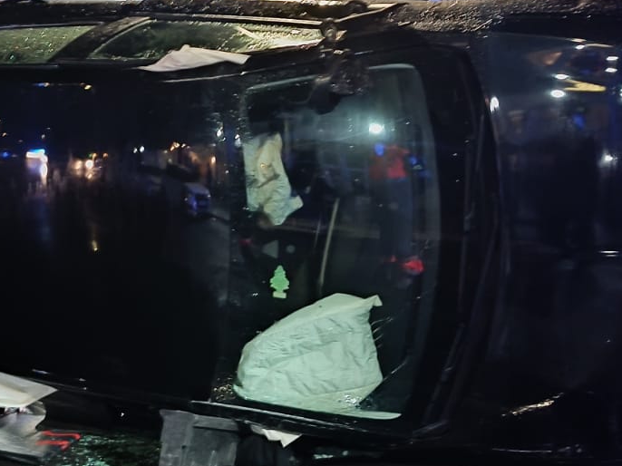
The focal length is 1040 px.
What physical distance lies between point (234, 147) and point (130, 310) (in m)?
0.77

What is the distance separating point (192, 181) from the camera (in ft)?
12.9

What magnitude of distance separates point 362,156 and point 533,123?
89 cm

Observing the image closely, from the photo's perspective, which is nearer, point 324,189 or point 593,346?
point 593,346

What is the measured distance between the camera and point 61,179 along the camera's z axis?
409cm

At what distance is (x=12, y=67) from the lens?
14.1 feet

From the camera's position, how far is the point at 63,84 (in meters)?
4.18

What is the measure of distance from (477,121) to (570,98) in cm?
33

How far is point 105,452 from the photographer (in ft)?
15.6

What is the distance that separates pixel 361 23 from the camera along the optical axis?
4070 mm

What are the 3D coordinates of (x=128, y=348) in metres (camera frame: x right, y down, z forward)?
(-0.73, 0.46, 4.13)

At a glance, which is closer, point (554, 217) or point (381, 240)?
point (554, 217)

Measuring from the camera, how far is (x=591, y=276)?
3.78 m

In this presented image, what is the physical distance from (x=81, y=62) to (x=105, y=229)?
729 mm

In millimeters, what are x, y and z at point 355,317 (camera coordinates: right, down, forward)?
(180, 346, 4281)

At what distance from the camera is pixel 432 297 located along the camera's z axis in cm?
400

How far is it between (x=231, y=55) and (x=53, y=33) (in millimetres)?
1108

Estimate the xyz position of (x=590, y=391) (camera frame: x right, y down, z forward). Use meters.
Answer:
(1.02, 0.58, 3.89)

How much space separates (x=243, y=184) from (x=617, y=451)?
68.2 inches

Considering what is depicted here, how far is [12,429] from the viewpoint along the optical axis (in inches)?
185
